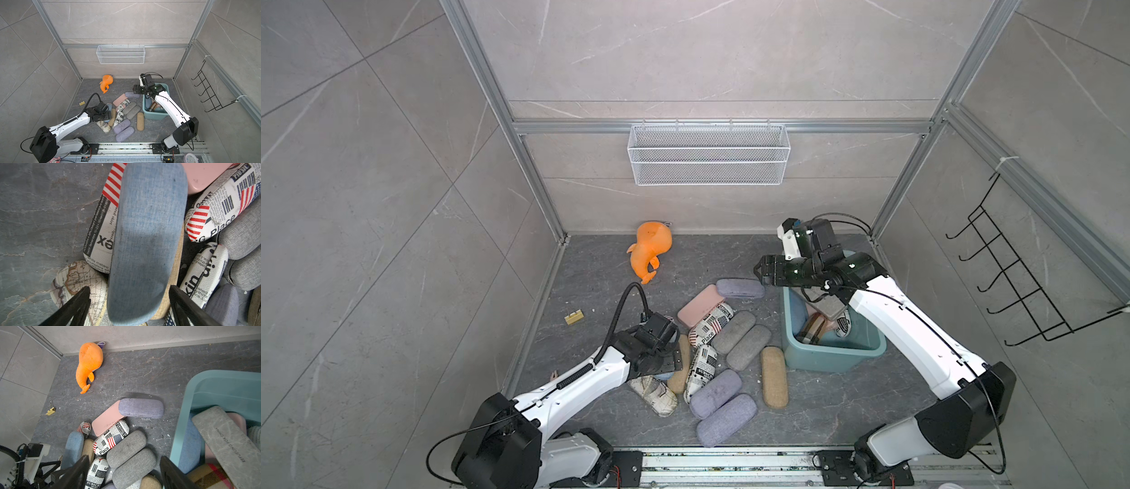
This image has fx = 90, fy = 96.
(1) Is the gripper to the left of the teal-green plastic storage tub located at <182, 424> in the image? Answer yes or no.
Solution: Yes.
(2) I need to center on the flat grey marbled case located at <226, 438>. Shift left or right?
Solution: right
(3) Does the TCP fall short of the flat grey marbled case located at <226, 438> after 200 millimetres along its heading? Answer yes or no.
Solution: No.
